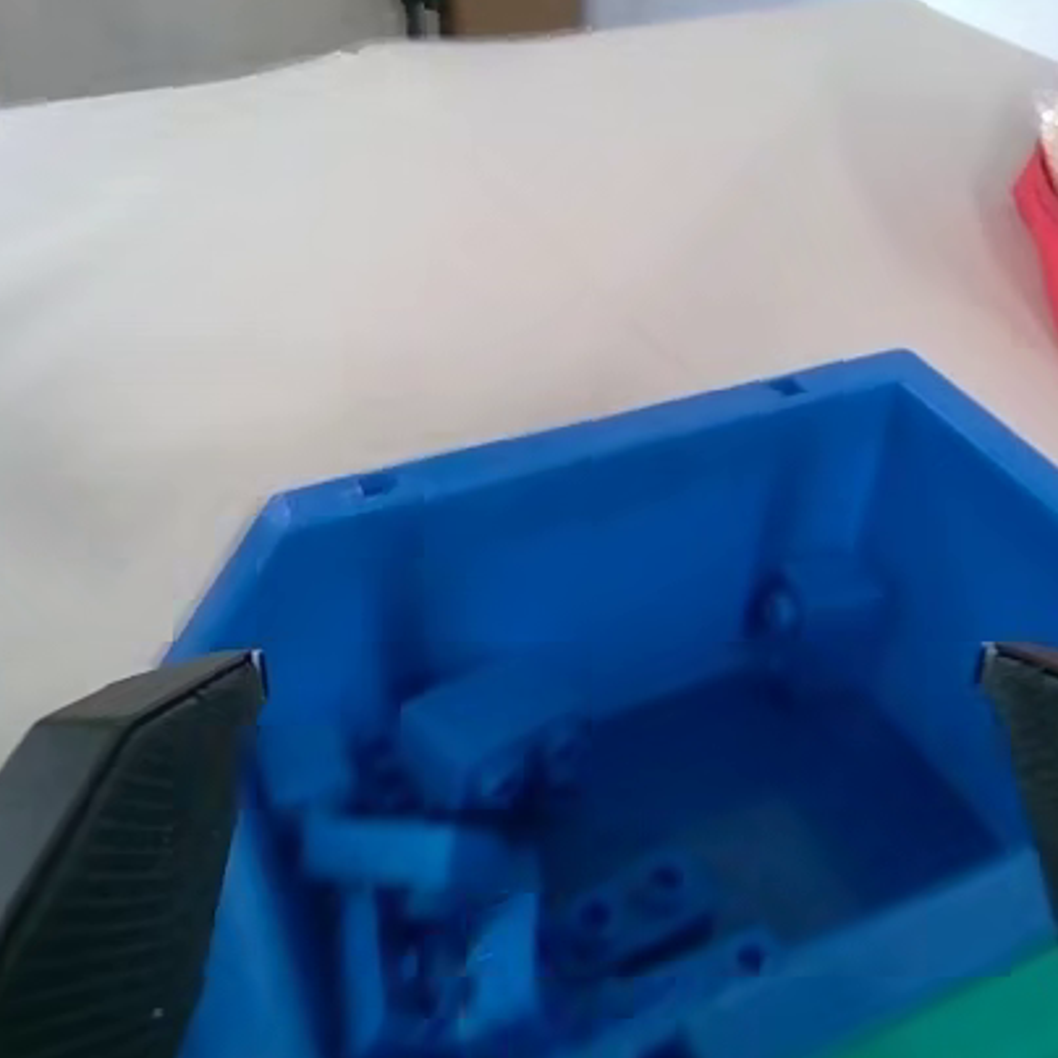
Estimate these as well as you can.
[INFO] estimated width of the small blue block seen at x=501, y=724: 3.5 centimeters
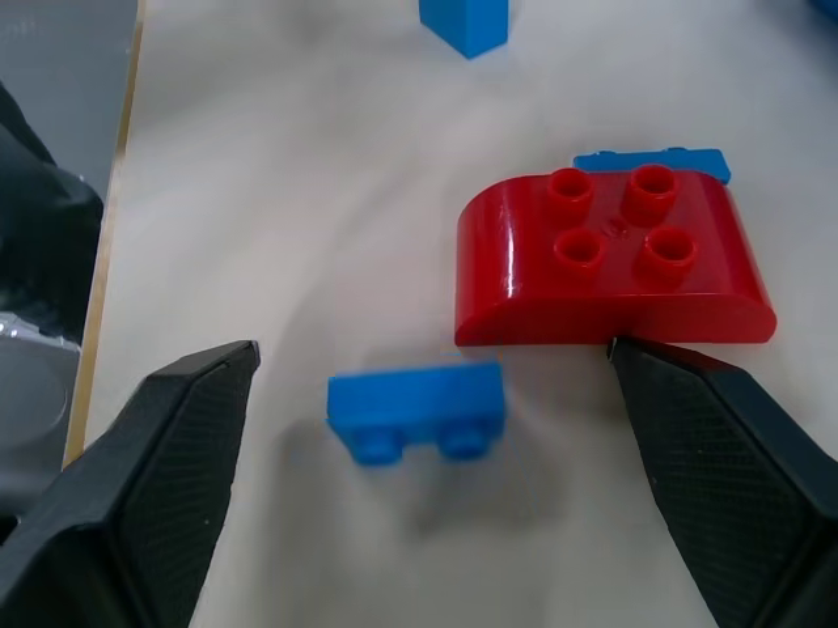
[INFO] estimated width of the red block seen at x=574, y=255: 3.1 centimeters
